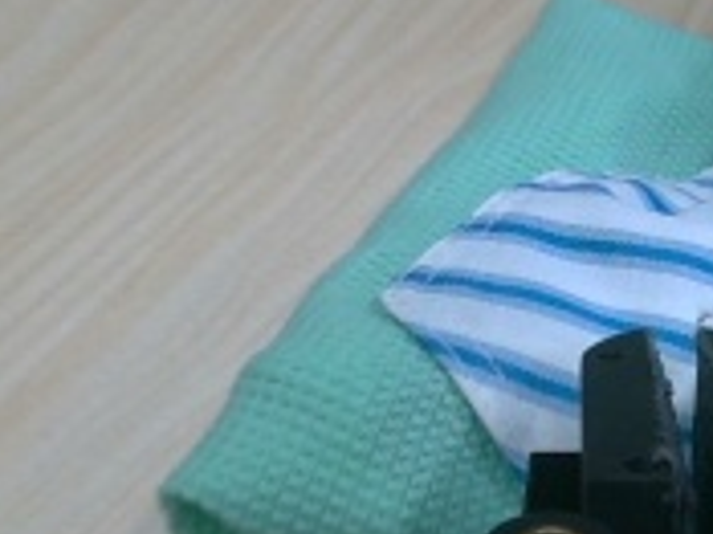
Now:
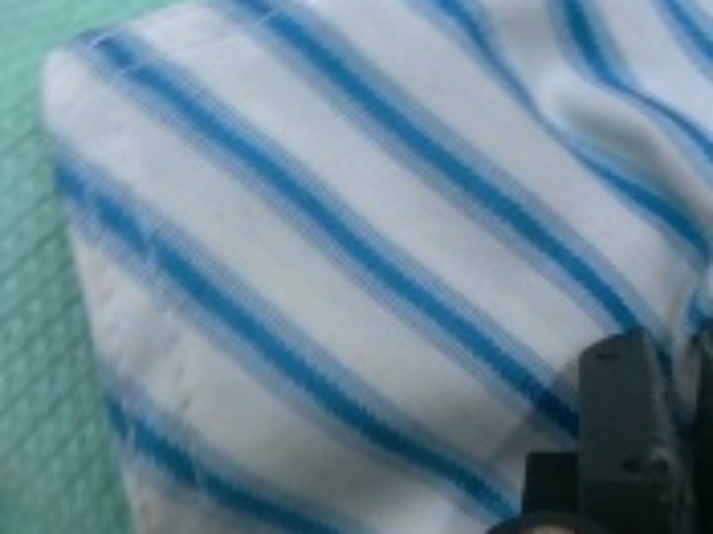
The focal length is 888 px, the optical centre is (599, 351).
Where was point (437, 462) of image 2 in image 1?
hidden
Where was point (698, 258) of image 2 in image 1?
out of view
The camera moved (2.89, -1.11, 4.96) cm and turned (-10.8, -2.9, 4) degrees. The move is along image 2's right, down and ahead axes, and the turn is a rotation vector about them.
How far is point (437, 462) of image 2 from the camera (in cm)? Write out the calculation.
Match in image 1: hidden, so can't triangulate
Depth by eye ~ 8.6 cm
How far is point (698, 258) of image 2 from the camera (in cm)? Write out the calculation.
Match in image 1: out of view, so can't triangulate
Depth by eye ~ 9.7 cm
